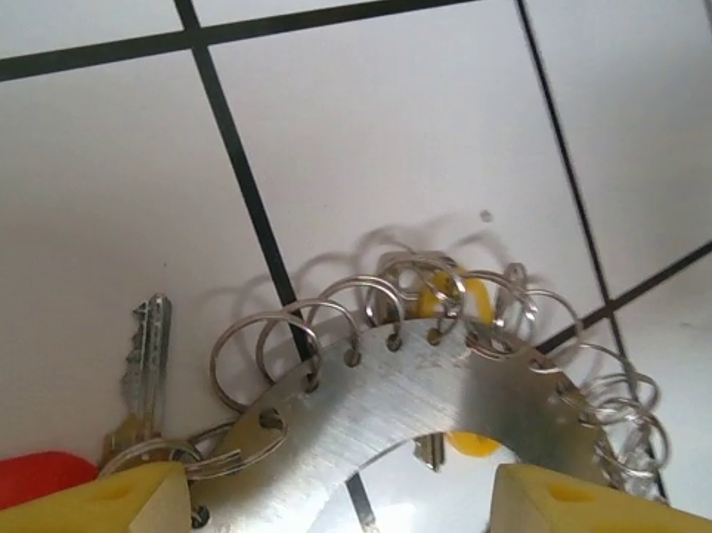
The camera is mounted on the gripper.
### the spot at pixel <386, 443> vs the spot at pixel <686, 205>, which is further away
Farther: the spot at pixel <686, 205>

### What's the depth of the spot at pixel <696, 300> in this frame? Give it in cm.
I'd say 20.7 centimetres.

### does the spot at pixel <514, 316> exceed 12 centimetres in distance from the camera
Yes.

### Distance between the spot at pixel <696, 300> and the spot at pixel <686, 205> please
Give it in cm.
3.3 centimetres or so.

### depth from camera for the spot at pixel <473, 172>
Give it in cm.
The depth is 15.9 centimetres.

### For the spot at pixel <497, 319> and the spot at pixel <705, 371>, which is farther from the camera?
Looks like the spot at pixel <705, 371>.

